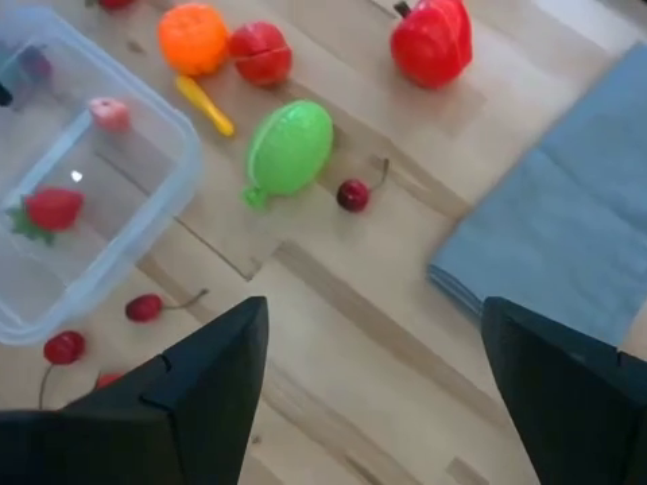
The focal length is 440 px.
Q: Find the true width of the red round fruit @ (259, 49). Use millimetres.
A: That'd be about 39 millimetres.
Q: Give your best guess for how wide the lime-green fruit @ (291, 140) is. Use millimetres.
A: I'd put it at 49 millimetres.
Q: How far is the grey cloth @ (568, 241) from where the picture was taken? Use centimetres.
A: About 30.5 centimetres.
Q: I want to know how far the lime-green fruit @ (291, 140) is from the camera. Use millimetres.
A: About 289 millimetres from the camera.
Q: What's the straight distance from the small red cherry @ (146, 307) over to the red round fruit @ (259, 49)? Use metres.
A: About 0.195 metres, straight-line.
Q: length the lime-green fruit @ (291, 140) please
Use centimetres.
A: Looks like 8.2 centimetres.
